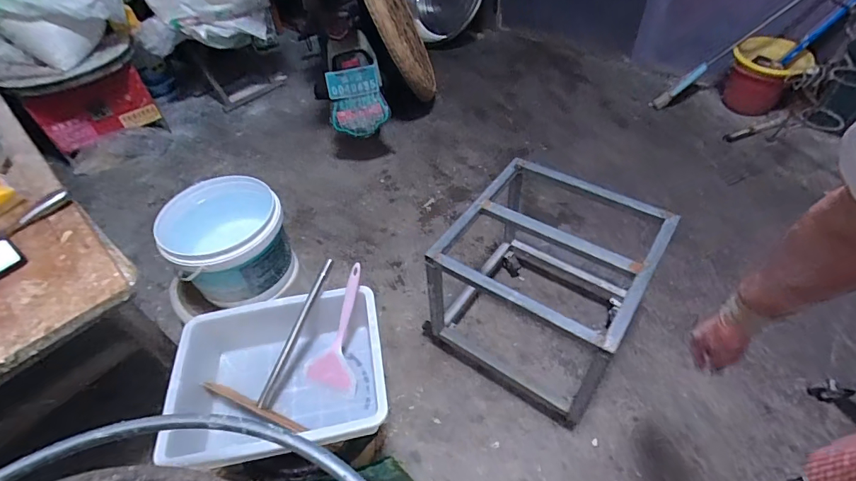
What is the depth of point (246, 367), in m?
0.725
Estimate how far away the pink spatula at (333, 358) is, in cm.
80.9
